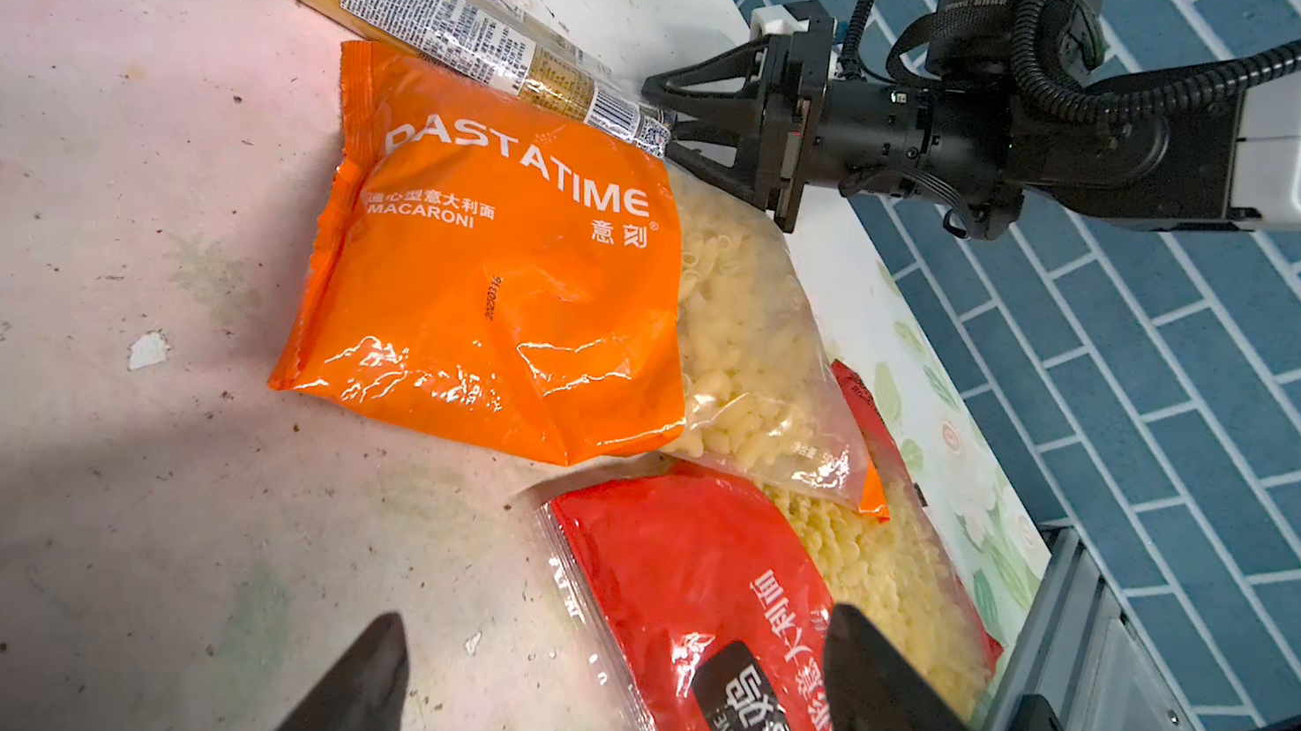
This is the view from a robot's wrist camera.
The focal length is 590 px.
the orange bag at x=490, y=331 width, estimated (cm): 14.7
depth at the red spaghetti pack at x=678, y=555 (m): 0.233
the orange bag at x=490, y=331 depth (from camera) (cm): 21.3
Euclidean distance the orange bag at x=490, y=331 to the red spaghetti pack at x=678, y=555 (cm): 11.0
